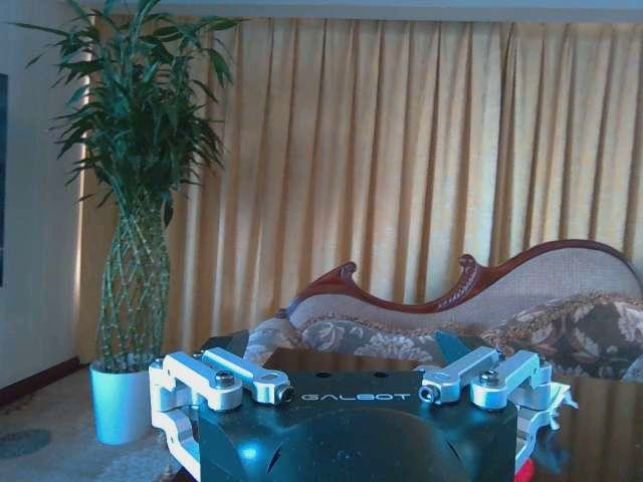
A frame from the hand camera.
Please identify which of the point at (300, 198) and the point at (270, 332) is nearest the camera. The point at (270, 332).
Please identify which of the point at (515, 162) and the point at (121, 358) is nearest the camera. The point at (121, 358).
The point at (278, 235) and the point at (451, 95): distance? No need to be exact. Approximately 1.4 m.
